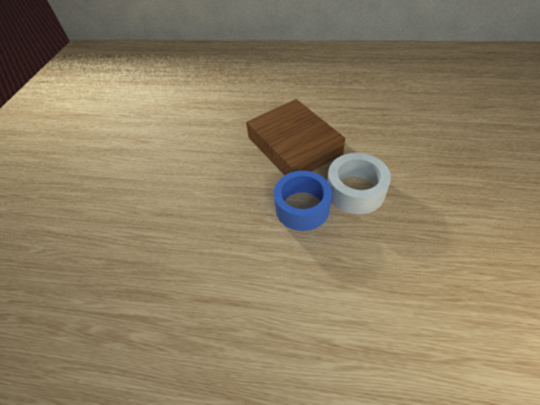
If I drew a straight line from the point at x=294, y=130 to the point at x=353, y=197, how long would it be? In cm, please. 21
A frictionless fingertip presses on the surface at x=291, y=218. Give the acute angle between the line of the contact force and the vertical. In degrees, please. 90
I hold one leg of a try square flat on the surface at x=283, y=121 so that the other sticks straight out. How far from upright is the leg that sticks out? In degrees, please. 0
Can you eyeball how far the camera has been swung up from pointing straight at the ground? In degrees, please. 38
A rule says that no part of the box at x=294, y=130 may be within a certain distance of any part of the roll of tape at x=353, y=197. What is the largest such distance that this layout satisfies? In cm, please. 4
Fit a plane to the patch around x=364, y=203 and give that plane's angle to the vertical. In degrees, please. 0
